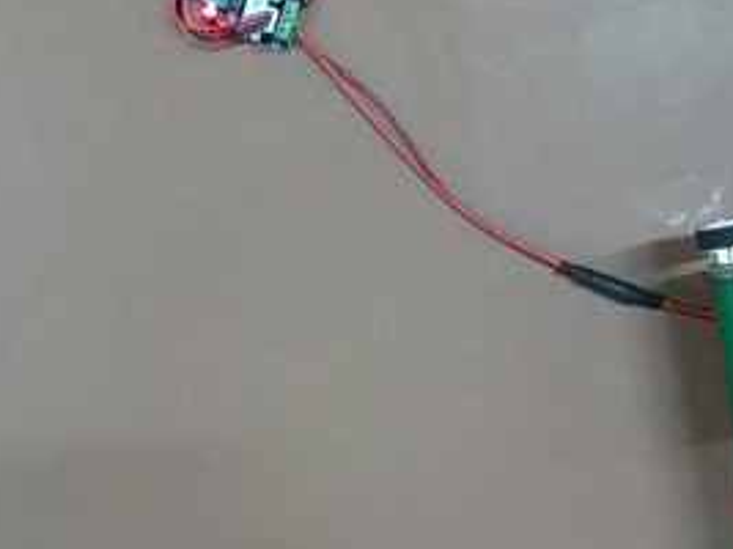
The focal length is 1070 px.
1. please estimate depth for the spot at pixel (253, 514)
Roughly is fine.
0.60 m.
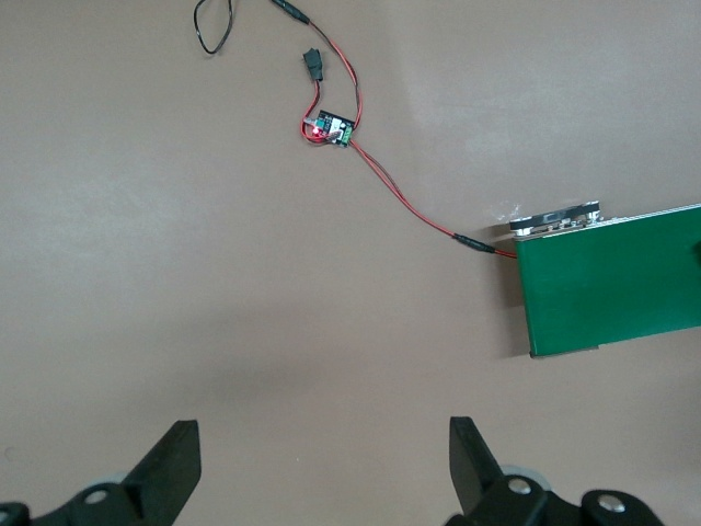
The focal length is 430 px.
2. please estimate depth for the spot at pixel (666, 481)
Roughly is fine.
0.63 m.
